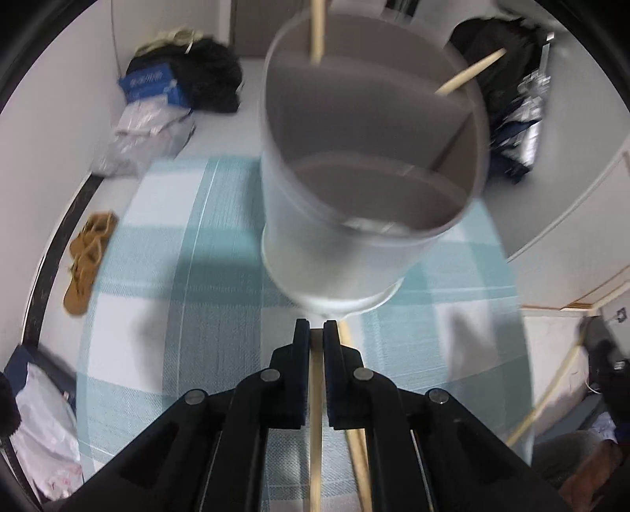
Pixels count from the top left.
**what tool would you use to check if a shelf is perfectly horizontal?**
a spirit level

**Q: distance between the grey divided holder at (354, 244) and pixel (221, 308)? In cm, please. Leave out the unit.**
11.5

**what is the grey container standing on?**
a table with a checked cloth

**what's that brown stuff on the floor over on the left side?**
it's a pair of brown sandals.

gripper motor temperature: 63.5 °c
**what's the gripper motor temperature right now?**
the gripper motor is at 63.5 °c.

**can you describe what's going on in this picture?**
a black gripper is holding a thin wooden stick over a table with a pale blue and white checked cloth. in front of it is a grey divided container with a couple of sticks in it, and there are bags and a pair of sandals on the floor around the table.

